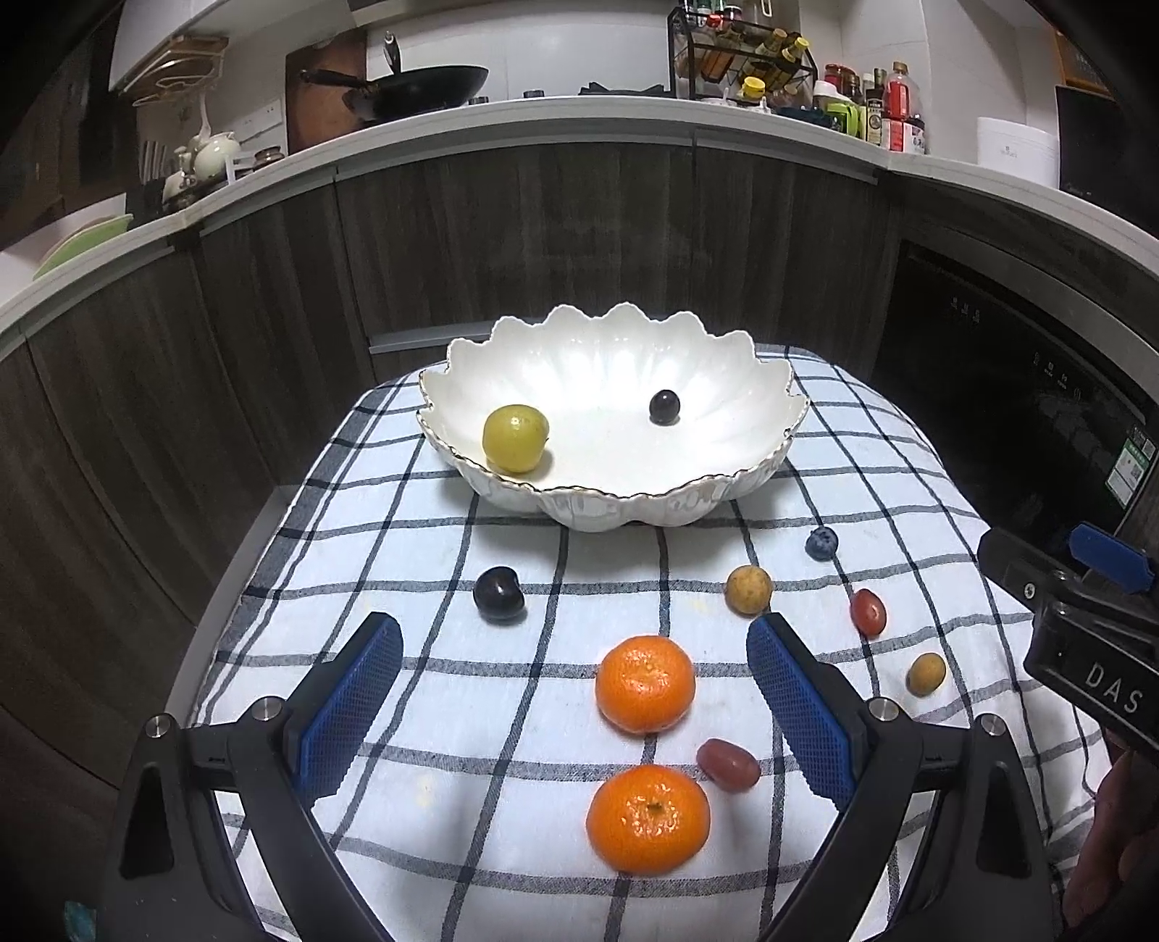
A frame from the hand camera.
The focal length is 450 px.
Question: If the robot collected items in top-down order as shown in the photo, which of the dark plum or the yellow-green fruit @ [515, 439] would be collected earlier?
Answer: the yellow-green fruit

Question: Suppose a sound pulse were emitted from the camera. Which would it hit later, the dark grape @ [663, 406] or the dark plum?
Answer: the dark grape

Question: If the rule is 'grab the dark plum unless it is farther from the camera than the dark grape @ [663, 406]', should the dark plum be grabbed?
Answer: yes

